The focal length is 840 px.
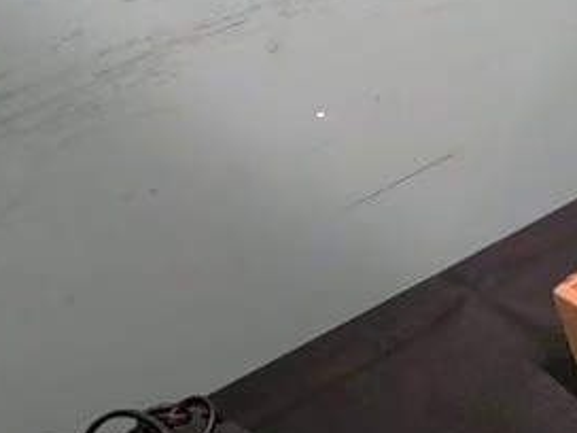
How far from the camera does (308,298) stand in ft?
2.534

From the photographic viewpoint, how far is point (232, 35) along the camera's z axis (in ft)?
2.263

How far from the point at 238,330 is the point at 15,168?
0.239 meters

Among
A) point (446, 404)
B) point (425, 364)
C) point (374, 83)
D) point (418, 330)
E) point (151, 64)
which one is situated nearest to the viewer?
point (446, 404)

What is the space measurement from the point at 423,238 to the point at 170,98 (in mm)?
271

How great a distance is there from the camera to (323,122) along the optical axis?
0.731 m

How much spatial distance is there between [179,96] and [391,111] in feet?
0.619

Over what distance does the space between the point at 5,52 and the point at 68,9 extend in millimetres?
58

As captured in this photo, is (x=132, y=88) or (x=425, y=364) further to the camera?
(x=132, y=88)

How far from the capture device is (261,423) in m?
0.416

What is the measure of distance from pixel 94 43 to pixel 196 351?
0.281 metres

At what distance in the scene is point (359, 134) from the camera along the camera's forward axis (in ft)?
2.435

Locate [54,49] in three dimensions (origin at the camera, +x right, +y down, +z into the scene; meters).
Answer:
(-0.181, -0.129, 0.657)

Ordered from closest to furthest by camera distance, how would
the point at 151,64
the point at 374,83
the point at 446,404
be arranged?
the point at 446,404, the point at 151,64, the point at 374,83

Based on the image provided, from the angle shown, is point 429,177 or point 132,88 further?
point 429,177

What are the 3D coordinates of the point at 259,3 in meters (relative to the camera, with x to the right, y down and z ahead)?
(-0.023, -0.173, 0.689)

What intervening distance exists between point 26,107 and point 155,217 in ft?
0.447

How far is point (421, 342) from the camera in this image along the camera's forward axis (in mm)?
427

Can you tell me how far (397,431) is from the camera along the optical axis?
0.370m

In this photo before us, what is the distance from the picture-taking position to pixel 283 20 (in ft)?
2.287

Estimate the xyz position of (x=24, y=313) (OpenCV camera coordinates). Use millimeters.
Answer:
(-220, 81, 704)

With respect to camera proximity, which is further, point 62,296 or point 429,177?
point 429,177

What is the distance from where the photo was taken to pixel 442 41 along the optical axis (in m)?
0.740
